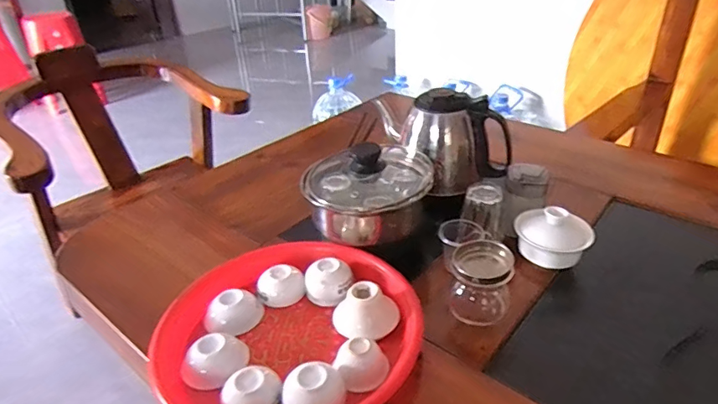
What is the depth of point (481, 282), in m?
0.483
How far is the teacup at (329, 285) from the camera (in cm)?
54.6
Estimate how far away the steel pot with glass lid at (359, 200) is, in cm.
63.2
